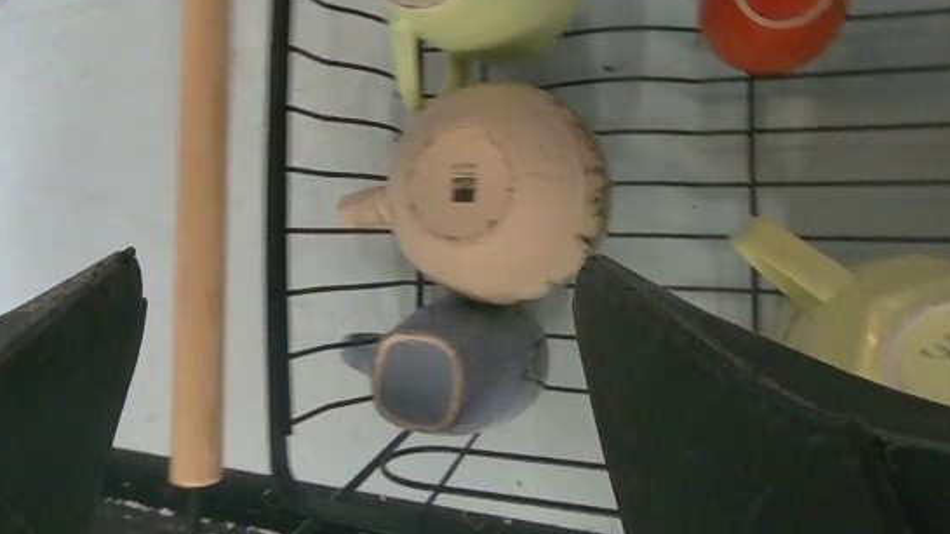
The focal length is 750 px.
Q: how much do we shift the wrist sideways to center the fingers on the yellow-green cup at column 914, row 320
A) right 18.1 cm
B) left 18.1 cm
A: A
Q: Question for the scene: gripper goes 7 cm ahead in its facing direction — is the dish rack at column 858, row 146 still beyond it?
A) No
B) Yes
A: B
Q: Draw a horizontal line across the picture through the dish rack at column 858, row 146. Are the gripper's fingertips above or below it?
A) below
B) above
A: A
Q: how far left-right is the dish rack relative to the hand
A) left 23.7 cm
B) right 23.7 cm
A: B
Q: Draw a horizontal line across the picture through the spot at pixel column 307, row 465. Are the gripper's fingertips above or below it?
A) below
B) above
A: B
